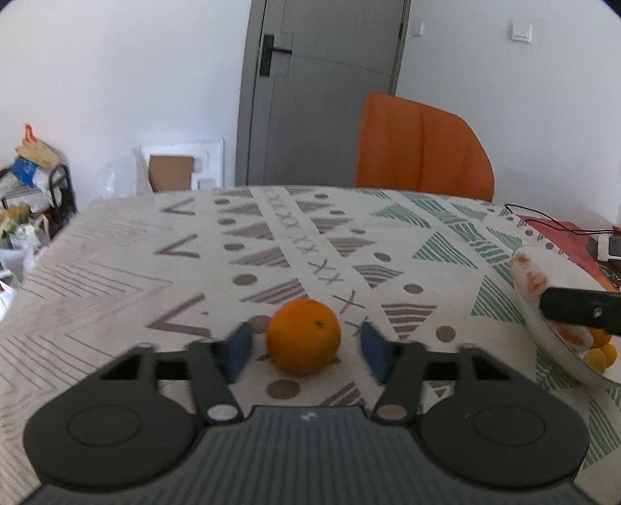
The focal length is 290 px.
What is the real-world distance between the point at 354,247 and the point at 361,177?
14.40 inches

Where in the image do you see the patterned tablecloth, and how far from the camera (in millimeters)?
(117, 280), 189 millimeters

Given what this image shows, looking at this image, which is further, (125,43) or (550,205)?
(125,43)

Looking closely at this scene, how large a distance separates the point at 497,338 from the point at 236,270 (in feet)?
0.708

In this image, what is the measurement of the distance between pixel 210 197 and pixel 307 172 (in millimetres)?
1358

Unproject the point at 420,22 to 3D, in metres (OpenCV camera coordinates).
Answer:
(0.612, -1.303, 1.096)

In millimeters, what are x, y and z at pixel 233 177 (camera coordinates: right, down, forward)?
(-414, -449, 1501)

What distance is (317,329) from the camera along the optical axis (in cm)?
14.3

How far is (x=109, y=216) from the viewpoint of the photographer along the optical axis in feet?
0.877

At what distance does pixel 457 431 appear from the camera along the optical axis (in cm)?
4.8

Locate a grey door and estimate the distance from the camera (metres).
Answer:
(322,89), 1.357 metres

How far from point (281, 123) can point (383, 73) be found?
674 millimetres

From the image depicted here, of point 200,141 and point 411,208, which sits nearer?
point 411,208

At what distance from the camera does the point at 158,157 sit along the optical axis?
1270 mm

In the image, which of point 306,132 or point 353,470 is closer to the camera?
point 353,470

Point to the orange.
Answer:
(304, 336)

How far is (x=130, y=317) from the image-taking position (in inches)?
6.43

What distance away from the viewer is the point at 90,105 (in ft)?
3.283

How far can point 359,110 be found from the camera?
1.482 meters

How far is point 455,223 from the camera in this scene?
352 millimetres
